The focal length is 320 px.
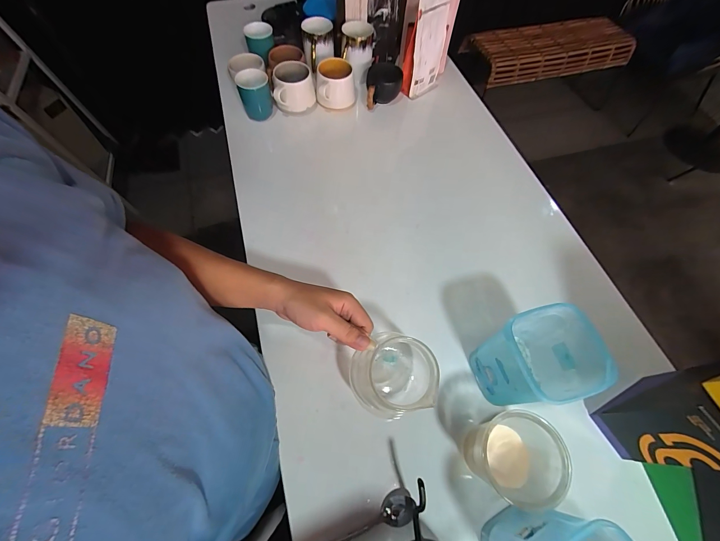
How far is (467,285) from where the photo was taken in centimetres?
54.5

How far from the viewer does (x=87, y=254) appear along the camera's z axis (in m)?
0.187

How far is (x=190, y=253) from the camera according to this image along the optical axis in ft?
1.210

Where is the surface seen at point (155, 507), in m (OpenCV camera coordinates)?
(-0.123, 0.142, 0.190)

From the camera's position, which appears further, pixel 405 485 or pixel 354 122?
pixel 354 122

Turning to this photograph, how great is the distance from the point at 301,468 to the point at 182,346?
10.39 inches

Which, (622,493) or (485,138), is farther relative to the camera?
(485,138)

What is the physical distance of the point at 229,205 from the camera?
1.890m

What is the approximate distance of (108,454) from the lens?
16.8 centimetres

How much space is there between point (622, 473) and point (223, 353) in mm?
523

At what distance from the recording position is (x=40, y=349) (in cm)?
15.0

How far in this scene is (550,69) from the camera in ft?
6.175

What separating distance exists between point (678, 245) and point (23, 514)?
2.461 m

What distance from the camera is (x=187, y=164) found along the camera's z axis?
6.227 feet

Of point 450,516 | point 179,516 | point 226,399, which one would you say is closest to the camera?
point 179,516

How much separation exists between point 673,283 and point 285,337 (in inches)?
77.76

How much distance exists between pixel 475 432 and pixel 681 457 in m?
0.211

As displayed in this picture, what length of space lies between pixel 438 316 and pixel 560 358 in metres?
0.175

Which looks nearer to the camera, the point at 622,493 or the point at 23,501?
the point at 23,501

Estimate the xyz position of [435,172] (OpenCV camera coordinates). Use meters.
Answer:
(0.185, -0.239, 0.773)

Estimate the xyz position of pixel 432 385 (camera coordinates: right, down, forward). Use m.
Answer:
(0.079, 0.126, 0.346)

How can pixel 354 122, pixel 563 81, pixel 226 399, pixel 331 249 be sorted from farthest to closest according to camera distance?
pixel 563 81 → pixel 354 122 → pixel 331 249 → pixel 226 399

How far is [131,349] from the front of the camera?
19.6cm
